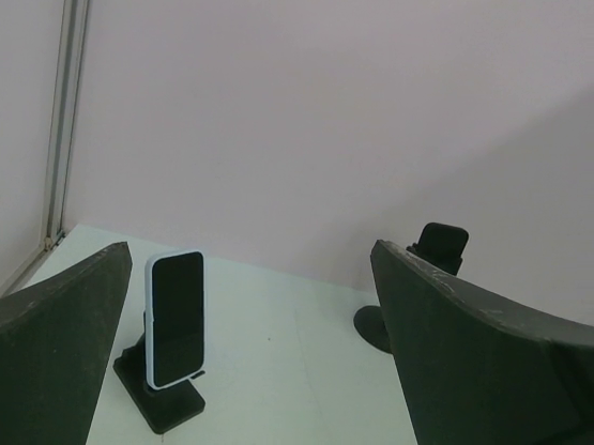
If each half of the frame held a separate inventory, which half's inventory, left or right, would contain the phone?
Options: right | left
left
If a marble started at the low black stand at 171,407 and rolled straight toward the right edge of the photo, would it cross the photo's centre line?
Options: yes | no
yes
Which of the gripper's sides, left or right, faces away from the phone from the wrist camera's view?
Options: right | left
right
